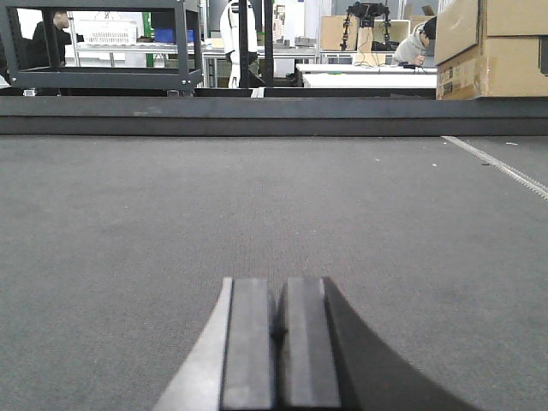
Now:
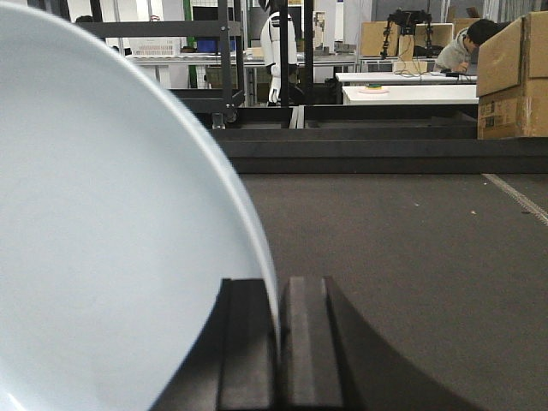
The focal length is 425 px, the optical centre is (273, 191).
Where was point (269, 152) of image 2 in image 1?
[224, 111]
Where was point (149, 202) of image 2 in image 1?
out of view
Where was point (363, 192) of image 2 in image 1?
[323, 151]
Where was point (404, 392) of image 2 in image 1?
on the gripper
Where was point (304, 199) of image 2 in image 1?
[261, 155]
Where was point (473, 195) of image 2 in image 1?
[433, 152]
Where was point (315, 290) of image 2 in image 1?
on the gripper
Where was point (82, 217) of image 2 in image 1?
out of view
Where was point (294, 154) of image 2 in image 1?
[251, 113]
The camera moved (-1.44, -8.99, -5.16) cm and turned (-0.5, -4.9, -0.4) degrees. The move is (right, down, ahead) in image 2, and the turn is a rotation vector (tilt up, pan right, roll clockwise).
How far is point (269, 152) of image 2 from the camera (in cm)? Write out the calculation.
Match in image 1: (224, 111)
Lens distortion: small
Corrected for the turn = (224, 111) rotated by (0.5, 4.9, 0.4) degrees = (261, 107)
Disparity in y = 107 - 152 = -45 px
Pixels from centre = 107 - 191 = -84 px
Depth = (focal length * move down - pixels from centre * move ahead) / disparity = (425 * (-8.99) - (-84) * (-5.16)) / (-45) = (-3820.75 - 433.44) / (-45) = -4254.19 / (-45) = 94.5 cm
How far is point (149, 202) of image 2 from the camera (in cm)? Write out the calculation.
Match in image 1: out of view, so can't triangulate
Estimated depth ≈ 14.0 cm
